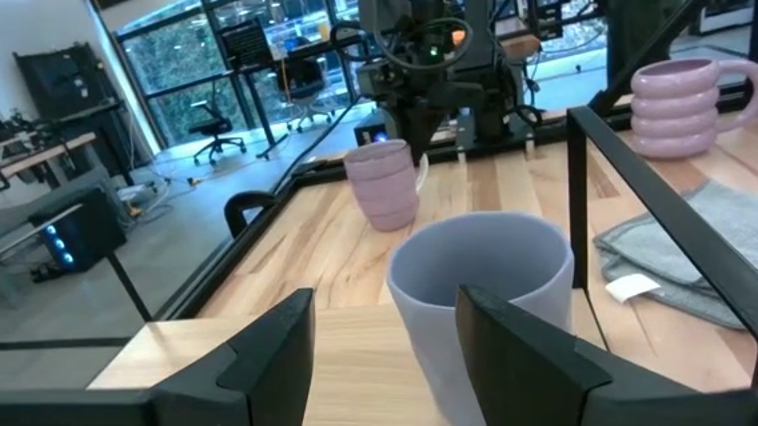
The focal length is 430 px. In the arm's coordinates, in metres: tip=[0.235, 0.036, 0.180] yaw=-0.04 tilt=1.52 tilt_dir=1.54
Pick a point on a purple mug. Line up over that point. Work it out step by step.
Purple mug: at (385, 180)
Going straight down, the gripper lands: below the image
Error right in the image ≈ 0.018 m
Error up in the image ≈ 0.432 m
Image right, in the arm's axes = (cos(yaw), sin(yaw)) = (cos(-0.04), sin(-0.04)) = (0.999, -0.040)
Image up, in the arm's axes = (-sin(yaw), cos(yaw)) = (0.040, 0.999)
Move = error right * image right + error up * image up = 0.018 * (0.999, -0.040) + 0.432 * (0.040, 0.999) = (0.035, 0.431) m
Goal = tip + move = (0.235, 0.036) + (0.035, 0.431) = (0.270, 0.467) m
Length of the move = sqrt(0.035^2 + 0.431^2) = 0.432 m
Lined up before moving (within 0.02 m)? 0.432 >= 0.02, so no
